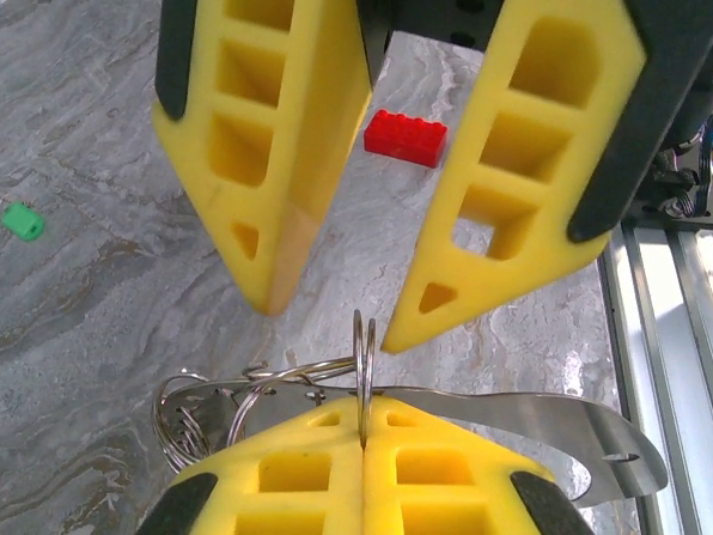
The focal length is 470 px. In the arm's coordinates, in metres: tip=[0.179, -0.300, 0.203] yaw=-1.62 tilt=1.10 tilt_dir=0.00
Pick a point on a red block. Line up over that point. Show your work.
Red block: at (406, 138)
Going straight down, the gripper lands at: (393, 533)
Offset right in the image ≈ 0.023 m
Offset up in the image ≈ 0.274 m
Image right, in the arm's axes = (cos(yaw), sin(yaw)) = (cos(-1.62), sin(-1.62)) = (-0.049, -0.999)
Image up, in the arm's axes = (-sin(yaw), cos(yaw)) = (0.999, -0.049)
Move = offset right × image right + offset up × image up = 0.023 × (-0.049, -0.999) + 0.274 × (0.999, -0.049) = (0.273, -0.036) m
Target = tip + move = (0.179, -0.300) + (0.273, -0.036) = (0.452, -0.336) m
Distance to move = √(0.273² + (-0.036)²) = 0.275 m
Lined up to begin with (within 0.02 m)? 0.275 ≥ 0.02, so no
